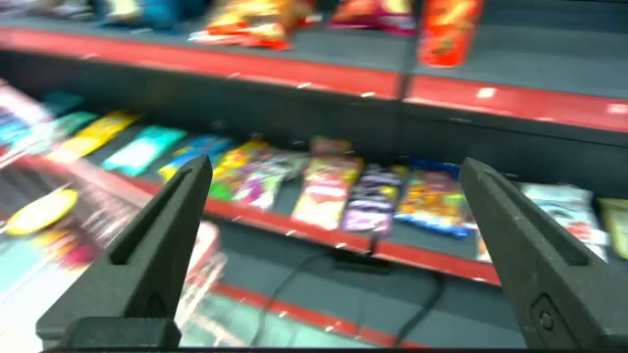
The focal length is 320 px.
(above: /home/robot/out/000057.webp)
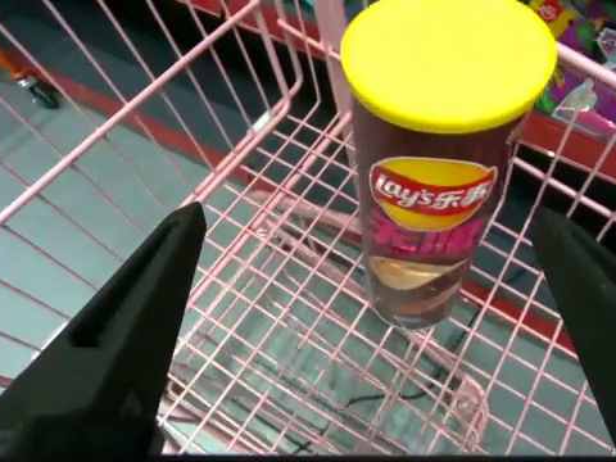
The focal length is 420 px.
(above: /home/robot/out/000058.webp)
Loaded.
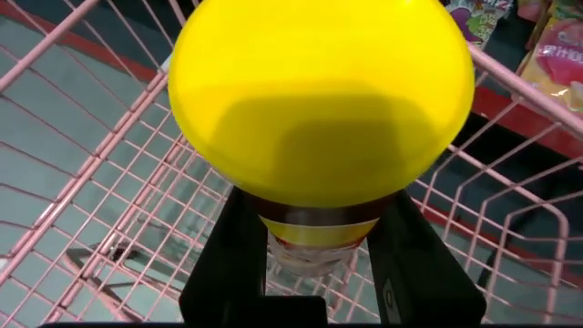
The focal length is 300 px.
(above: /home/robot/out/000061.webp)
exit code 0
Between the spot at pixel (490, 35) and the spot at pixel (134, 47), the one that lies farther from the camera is the spot at pixel (134, 47).
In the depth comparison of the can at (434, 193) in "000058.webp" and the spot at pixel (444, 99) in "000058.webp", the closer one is the spot at pixel (444, 99) in "000058.webp".
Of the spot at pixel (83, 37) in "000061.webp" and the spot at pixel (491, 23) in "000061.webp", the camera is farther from the spot at pixel (83, 37) in "000061.webp".
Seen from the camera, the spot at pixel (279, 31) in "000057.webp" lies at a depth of 54.3 cm.
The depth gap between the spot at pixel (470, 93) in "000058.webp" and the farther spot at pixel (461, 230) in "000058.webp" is 5.4 cm.
